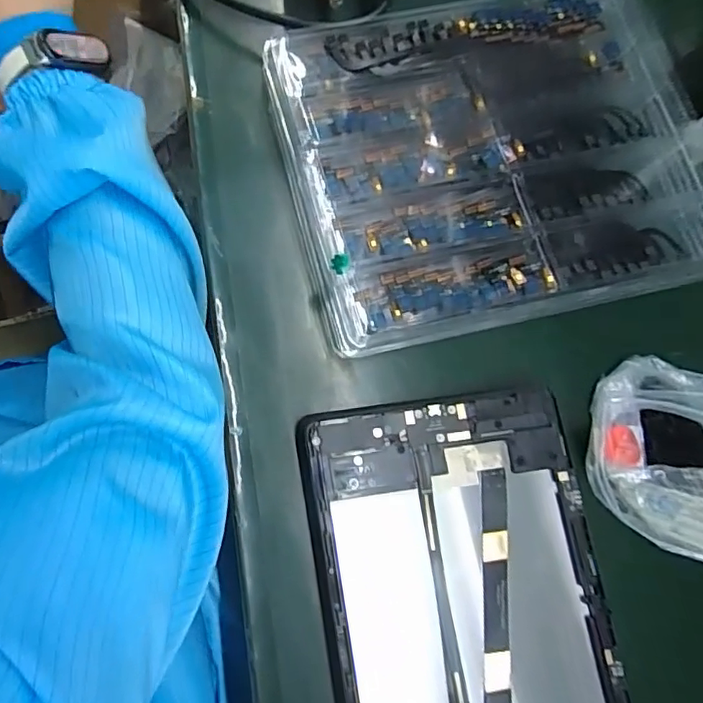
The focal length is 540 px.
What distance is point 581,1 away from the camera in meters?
0.404

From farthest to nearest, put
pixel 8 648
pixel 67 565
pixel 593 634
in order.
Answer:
pixel 593 634, pixel 67 565, pixel 8 648

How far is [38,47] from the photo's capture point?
25.3 centimetres

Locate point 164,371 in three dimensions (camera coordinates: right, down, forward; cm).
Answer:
(-8.5, 0.8, 23.5)

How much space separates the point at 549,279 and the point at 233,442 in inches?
8.84

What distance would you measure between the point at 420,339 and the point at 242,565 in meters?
0.175

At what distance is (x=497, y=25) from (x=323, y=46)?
0.403ft

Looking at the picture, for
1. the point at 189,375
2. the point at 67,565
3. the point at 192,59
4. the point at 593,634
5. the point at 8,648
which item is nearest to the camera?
the point at 8,648

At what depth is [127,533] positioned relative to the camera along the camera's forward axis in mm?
199

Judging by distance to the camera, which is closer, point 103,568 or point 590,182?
point 103,568

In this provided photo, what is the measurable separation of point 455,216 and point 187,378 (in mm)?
211

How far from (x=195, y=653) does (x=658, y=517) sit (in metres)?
0.320

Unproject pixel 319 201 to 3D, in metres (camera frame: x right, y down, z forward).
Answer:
(-0.024, -0.099, 0.350)

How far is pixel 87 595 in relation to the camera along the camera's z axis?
17.5cm

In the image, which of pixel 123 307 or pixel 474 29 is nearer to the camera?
pixel 123 307

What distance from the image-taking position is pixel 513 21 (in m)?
0.388

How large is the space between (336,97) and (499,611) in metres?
0.329

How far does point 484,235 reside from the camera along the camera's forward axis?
1.190 ft

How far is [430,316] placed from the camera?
349mm

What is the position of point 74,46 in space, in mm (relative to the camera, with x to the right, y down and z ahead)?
(-155, -170, 271)

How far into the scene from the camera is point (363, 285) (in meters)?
0.346

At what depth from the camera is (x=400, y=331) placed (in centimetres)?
34.8

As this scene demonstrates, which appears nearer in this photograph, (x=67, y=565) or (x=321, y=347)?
(x=67, y=565)
